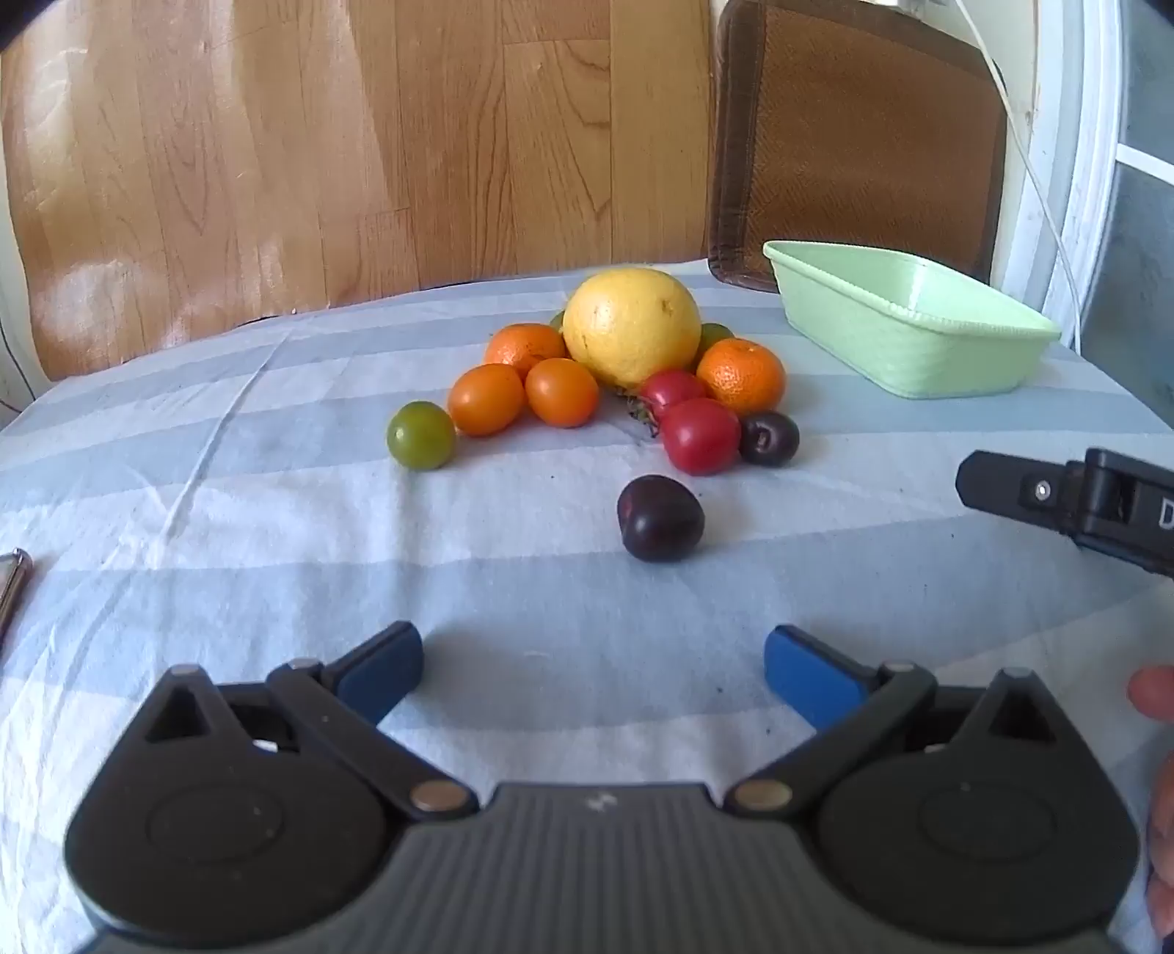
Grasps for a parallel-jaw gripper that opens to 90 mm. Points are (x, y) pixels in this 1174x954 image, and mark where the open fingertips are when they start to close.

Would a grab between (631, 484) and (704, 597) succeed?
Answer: Yes

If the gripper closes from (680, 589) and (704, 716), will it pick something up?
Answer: No

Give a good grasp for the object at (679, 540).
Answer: [[585, 529], [733, 543]]

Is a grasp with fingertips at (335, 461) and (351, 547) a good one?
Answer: No

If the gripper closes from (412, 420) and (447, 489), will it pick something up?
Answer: Yes

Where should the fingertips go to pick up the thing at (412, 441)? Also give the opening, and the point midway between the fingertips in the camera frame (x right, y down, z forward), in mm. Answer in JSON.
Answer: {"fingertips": [[351, 454], [506, 453]], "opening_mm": 69, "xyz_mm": [-72, -21, 215]}

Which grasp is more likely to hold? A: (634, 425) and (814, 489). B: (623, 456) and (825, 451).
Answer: B

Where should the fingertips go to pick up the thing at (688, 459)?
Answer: [[646, 454], [806, 448]]

